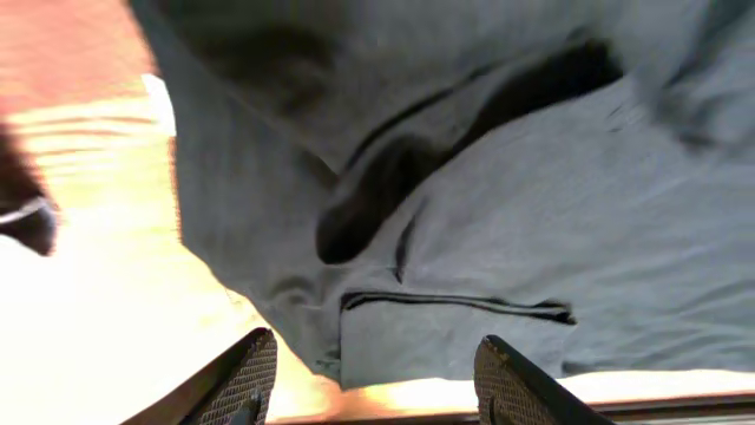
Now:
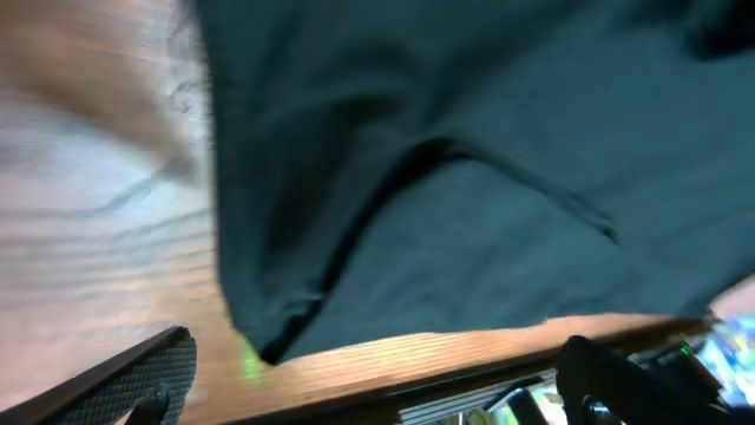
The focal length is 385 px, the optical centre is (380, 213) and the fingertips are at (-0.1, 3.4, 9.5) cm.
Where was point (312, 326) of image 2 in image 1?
[346, 374]
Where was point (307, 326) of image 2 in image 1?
[344, 374]
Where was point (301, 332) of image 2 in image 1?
[343, 377]
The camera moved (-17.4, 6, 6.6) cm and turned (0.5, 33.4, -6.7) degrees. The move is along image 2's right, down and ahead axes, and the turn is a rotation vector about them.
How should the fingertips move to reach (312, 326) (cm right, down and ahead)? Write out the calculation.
In image 1: (346, 374)
Lens distortion: small
Corrected for the turn = (346, 374) rotated by (-0.5, -33.4, 6.7) degrees = (46, 403)
Parallax in x = 46 - 312 = -266 px
Pixels from centre = 46 - 380 = -334 px
Depth = (focal length · move right - pixels from centre · move ahead) / parallax = (385 · (-17.4) - (-334) · 6.6) / (-266) = (-6699 - (-2204.4)) / (-266) = -4494.6 / (-266) = 16.9 cm
Right of the camera = (x - centre x) · depth / focal length = (312 - 380) · 16.9 / 385 = -3.0 cm
Down from the camera = (y - centre y) · depth / focal length = (326 - 213) · 16.9 / 385 = 5.0 cm
Offset = (right, down, depth) - fingertips = (-3.0, 5.0, 16.9) - (-0.1, 3.4, 9.5) = (-2.9, 1.6, 7.4) cm
Would the fingertips close on that exact spot? no
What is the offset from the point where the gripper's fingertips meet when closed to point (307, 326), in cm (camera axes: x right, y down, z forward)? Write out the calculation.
In image 1: (344, 374)
Lens distortion: small
Corrected for the turn = (344, 374) rotated by (-0.5, -33.4, 6.7) degrees = (42, 404)
Parallax in x = 42 - 307 = -265 px
Pixels from centre = 42 - 380 = -338 px
Depth = (focal length · move right - pixels from centre · move ahead) / parallax = (385 · (-17.4) - (-338) · 6.6) / (-265) = (-6699 - (-2230.8)) / (-265) = -4468.2 / (-265) = 16.9 cm
Right of the camera = (x - centre x) · depth / focal length = (307 - 380) · 16.9 / 385 = -3.2 cm
Down from the camera = (y - centre y) · depth / focal length = (326 - 213) · 16.9 / 385 = 5.0 cm
Offset = (right, down, depth) - fingertips = (-3.2, 5.0, 16.9) - (-0.1, 3.4, 9.5) = (-3.1, 1.6, 7.4) cm
Would the fingertips close on that exact spot? no
